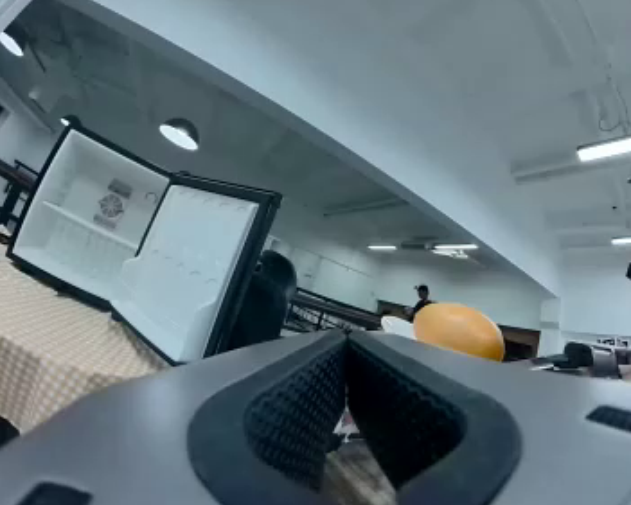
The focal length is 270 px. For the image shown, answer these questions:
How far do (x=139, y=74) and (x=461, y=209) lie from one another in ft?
14.19

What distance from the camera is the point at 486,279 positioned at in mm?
4839

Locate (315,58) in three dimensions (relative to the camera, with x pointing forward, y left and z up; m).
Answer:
(1.830, 0.027, 1.554)

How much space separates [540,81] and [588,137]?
1.00 m

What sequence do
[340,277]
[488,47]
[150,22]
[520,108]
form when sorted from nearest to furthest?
[150,22]
[488,47]
[520,108]
[340,277]

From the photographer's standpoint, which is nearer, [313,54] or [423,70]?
[313,54]

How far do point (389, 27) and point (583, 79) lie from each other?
205.3cm

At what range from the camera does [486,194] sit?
2.95m

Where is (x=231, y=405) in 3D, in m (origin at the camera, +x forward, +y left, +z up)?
(0.066, 0.021, -0.039)

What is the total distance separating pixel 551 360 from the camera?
236 mm

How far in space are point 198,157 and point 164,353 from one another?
4.23 m

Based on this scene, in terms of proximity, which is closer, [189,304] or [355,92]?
[189,304]

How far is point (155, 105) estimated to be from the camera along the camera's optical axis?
128.54 inches

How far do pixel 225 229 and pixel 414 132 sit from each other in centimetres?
237.5

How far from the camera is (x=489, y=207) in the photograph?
2995mm

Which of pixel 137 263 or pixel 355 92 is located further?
pixel 355 92

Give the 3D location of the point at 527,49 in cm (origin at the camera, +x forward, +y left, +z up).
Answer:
(159.2, -195.2, 178.2)

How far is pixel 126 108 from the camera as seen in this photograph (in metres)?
3.37

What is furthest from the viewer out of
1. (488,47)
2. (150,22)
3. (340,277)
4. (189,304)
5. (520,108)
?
(340,277)

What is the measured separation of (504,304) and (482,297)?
1.486ft

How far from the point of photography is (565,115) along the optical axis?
6.481 feet

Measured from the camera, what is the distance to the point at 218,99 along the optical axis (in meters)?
2.89

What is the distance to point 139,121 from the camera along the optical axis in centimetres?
352.6
